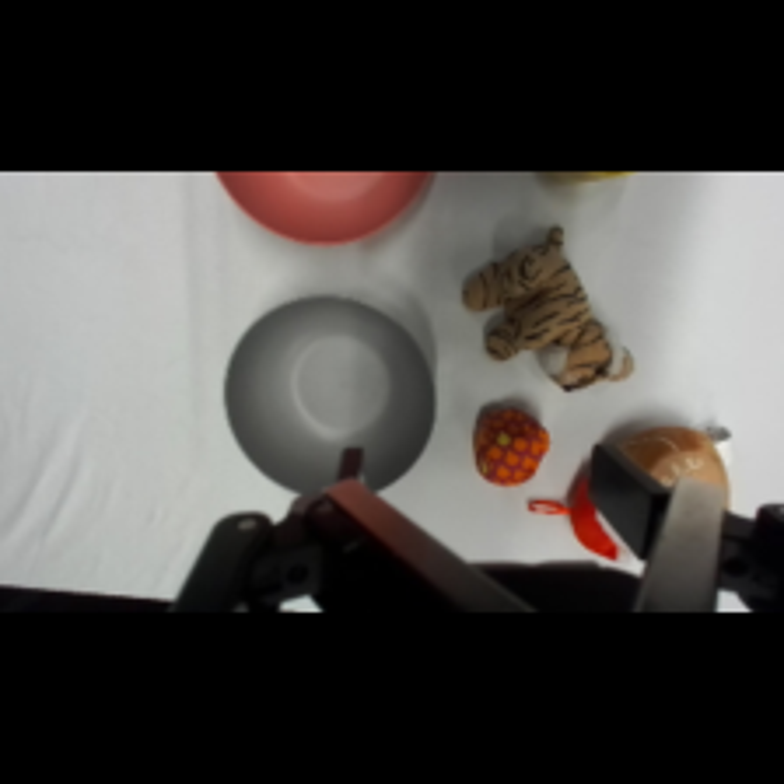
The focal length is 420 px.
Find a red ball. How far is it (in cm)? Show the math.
Position in the image: (509, 446)
Endpoints: (511, 404), (511, 484)
Span in the image = 484 - 404 = 80 px
True span: about 7.1 cm
Depth = focal length * true span / span in the image = 420 * 7.1 / 80 = 37.3 cm
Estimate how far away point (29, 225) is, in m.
0.385
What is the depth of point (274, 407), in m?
0.402
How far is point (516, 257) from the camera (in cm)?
30.4
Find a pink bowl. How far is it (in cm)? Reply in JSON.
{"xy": [323, 197], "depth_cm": 36.4}
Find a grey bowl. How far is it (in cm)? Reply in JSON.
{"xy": [330, 390], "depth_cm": 40.9}
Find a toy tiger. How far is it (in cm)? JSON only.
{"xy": [544, 313], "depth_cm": 31.4}
